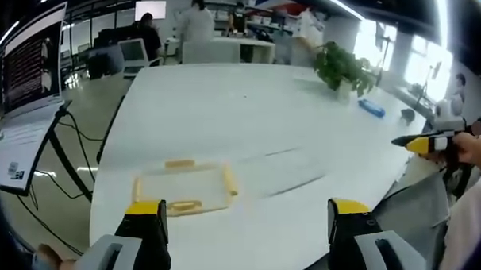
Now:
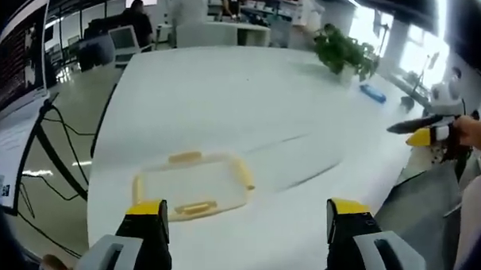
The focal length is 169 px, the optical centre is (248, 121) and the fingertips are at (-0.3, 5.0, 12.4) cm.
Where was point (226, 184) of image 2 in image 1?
[213, 189]
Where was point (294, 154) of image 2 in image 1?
[281, 166]
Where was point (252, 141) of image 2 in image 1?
[241, 153]
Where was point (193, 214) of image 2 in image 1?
[181, 211]
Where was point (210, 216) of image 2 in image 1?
[195, 214]
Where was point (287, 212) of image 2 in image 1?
[267, 217]
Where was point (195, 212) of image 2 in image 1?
[183, 209]
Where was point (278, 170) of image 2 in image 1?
[263, 179]
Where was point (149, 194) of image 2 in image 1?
[144, 192]
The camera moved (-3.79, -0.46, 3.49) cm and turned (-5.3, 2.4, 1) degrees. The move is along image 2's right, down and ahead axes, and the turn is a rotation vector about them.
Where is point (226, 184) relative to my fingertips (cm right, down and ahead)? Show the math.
In image 1: (213, 189)
Lens distortion: too large to triangulate
Estimated depth: about 26.9 cm
Right of the camera: about -3.6 cm
Down from the camera: about 10.5 cm
Offset = (right, down, depth) - fingertips = (-3.6, 10.5, 26.9) - (-0.3, 5.0, 12.4) = (-3.3, 5.5, 14.5) cm
Is that point where the fingertips would close? no
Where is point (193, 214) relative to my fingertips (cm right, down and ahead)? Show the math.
In image 1: (181, 211)
Lens distortion: too large to triangulate
Estimated depth: about 20.6 cm
Right of the camera: about -7.9 cm
Down from the camera: about 13.3 cm
Offset = (right, down, depth) - fingertips = (-7.9, 13.3, 20.6) - (-0.3, 5.0, 12.4) = (-7.6, 8.3, 8.2) cm
Is that point where the fingertips would close? no
